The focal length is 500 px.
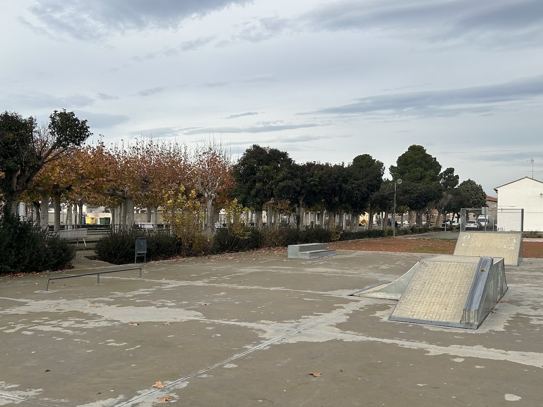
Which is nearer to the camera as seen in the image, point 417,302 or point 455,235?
point 417,302

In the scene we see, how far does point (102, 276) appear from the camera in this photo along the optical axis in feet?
48.5

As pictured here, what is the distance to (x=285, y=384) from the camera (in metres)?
5.09

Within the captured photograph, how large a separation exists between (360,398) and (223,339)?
281 cm

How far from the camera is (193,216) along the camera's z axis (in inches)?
854

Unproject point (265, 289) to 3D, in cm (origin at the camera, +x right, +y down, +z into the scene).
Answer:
(-15, 206, 1183)

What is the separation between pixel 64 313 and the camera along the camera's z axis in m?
8.99

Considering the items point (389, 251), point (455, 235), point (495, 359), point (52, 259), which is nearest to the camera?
point (495, 359)

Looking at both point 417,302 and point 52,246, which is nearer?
point 417,302

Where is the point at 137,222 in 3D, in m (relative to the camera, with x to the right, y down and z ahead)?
(-16.52, 2.38, 63.07)

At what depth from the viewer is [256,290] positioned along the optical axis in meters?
11.7

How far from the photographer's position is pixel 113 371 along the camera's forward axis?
559cm

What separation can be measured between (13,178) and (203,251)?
8.28 meters

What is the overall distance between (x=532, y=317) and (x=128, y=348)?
6.78 meters

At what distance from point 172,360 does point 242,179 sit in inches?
1039

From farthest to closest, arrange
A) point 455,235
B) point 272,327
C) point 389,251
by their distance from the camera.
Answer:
point 455,235
point 389,251
point 272,327

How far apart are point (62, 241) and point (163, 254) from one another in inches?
188

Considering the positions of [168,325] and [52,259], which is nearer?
[168,325]

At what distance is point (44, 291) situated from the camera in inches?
459

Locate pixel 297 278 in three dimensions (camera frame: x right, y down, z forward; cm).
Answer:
(74, 213, 1404)

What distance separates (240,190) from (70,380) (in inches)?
1074

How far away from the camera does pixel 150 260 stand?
19.8 meters

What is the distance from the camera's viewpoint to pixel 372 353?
624cm
